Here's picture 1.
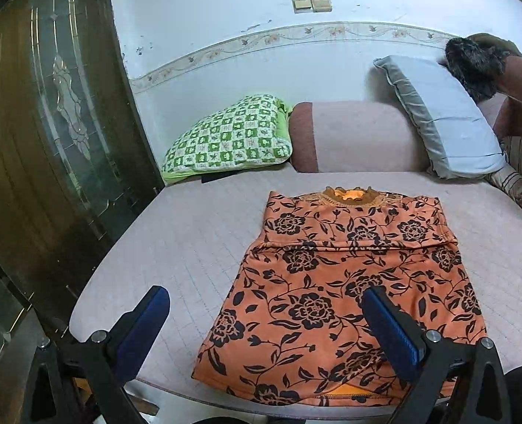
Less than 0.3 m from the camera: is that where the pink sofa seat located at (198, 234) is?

nope

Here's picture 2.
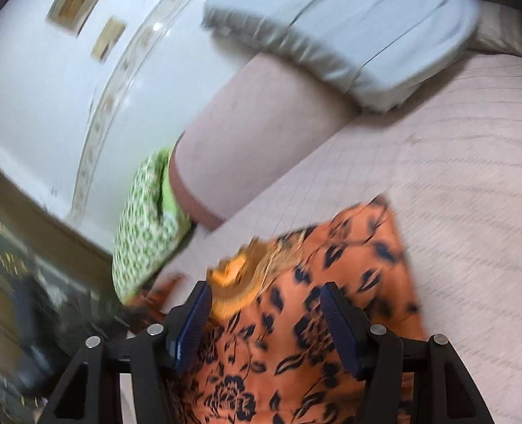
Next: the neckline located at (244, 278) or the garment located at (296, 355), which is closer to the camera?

garment

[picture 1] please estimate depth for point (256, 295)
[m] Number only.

0.383

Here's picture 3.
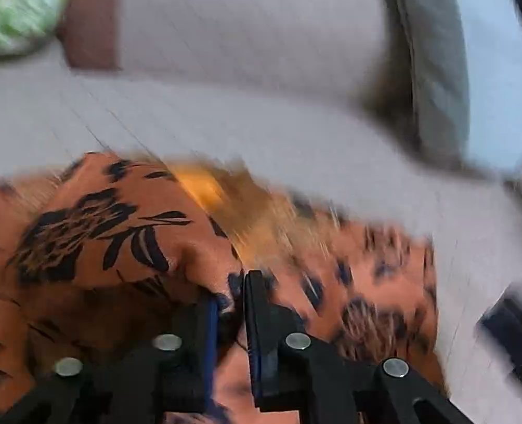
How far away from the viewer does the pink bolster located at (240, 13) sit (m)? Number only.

0.326

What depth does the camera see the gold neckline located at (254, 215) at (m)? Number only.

0.284

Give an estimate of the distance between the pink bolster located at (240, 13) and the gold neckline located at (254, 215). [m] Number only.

0.243

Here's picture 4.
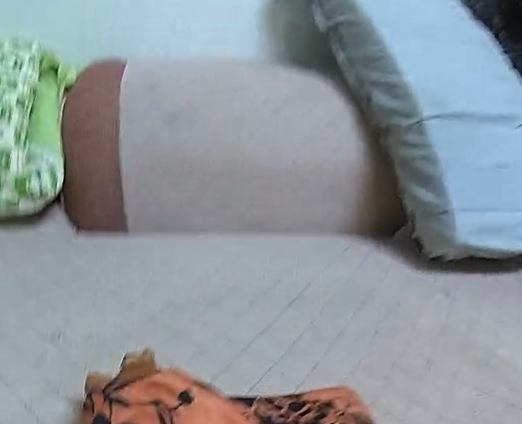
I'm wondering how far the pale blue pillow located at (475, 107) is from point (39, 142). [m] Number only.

0.663

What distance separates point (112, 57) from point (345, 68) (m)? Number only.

0.445

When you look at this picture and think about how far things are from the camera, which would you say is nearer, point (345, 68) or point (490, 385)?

point (490, 385)

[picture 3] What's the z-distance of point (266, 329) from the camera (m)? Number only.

0.097

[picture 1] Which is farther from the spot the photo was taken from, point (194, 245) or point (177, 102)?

point (177, 102)

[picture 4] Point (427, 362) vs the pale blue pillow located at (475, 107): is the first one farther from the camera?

nope

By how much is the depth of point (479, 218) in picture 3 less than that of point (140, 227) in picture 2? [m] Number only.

0.165

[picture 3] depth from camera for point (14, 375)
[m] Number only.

0.143

